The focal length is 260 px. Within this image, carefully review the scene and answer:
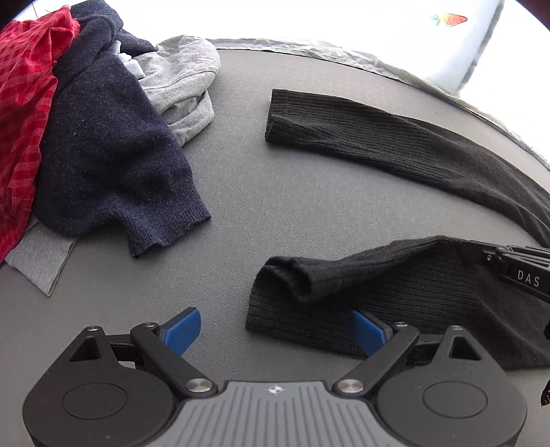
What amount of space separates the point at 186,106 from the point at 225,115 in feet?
0.182

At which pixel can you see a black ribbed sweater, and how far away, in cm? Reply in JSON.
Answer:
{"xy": [412, 151], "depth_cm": 25.0}

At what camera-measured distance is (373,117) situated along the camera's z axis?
0.854ft

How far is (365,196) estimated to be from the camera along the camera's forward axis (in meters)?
0.220

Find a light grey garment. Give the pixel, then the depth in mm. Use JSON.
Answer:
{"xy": [179, 75], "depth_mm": 219}

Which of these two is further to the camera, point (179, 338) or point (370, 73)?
point (370, 73)

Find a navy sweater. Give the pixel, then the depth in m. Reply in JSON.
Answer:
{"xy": [102, 154], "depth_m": 0.163}

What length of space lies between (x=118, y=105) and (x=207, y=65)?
0.426 feet

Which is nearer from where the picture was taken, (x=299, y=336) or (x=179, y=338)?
(x=179, y=338)

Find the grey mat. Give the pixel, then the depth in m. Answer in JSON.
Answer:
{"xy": [275, 189], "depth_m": 0.216}

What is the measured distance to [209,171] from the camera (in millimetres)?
220

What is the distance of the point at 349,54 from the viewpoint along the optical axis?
1.120 ft

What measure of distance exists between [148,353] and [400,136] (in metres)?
0.314

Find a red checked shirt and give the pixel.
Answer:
(24, 102)

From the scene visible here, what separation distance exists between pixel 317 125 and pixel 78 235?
0.840ft

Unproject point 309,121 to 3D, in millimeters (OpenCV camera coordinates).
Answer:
(38, -139, 250)

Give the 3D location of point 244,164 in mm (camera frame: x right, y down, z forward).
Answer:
(-28, -79, 226)

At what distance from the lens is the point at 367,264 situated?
15.3cm

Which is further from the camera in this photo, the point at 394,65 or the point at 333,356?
the point at 394,65

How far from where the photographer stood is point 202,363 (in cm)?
15.4

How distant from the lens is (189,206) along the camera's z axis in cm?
19.3

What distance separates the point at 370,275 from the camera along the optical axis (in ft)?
0.509
